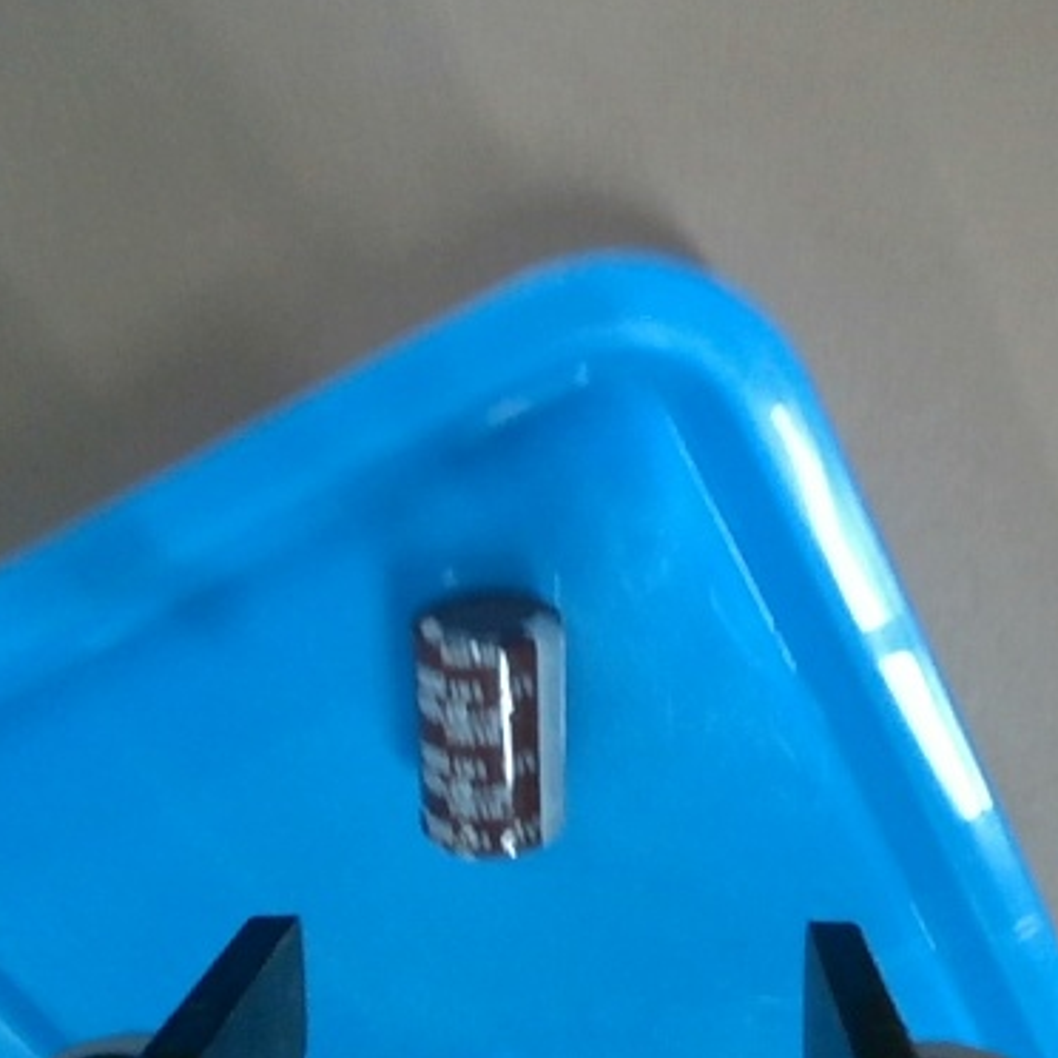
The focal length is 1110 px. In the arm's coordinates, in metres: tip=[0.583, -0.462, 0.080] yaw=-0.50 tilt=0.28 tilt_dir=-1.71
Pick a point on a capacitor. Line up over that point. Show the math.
Capacitor: at (484, 729)
Going straight down, the gripper lands at: (538, 806)
Error right in the image ≈ -0.009 m
Error up in the image ≈ 0.018 m
Image right, in the arm's axes = (cos(yaw), sin(yaw)) = (cos(-0.50), sin(-0.50)) = (0.878, -0.479)
Image up, in the arm's axes = (-sin(yaw), cos(yaw)) = (0.479, 0.878)
Move = error right × image right + error up × image up = -0.009 × (0.878, -0.479) + 0.018 × (0.479, 0.878) = (0.001, 0.020) m
Goal = tip + move = (0.583, -0.462) + (0.001, 0.020) = (0.584, -0.442) m
Distance to move = √(0.001² + 0.020²) = 0.02002 m
Already lined up (within 0.02 m)? 0.02002 ≥ 0.02, so no
